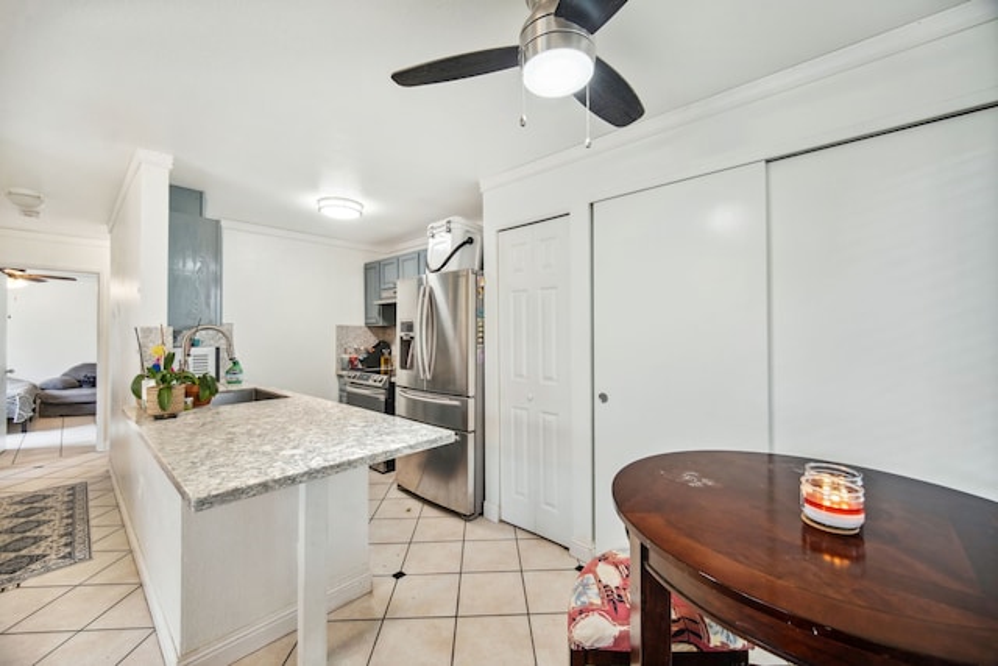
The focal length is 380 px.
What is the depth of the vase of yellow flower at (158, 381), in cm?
175.5
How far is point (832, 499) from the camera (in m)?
0.764
